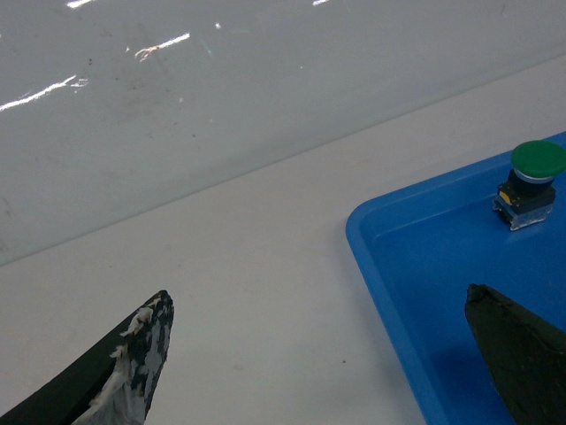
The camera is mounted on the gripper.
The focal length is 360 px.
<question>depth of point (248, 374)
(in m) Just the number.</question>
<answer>0.307</answer>
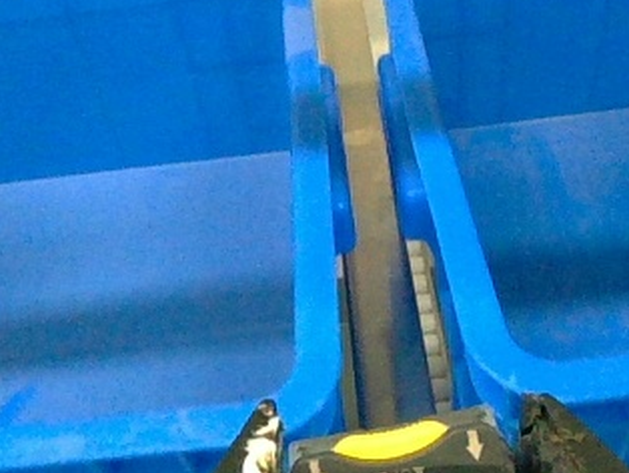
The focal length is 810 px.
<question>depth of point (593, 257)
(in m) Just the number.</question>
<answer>0.480</answer>
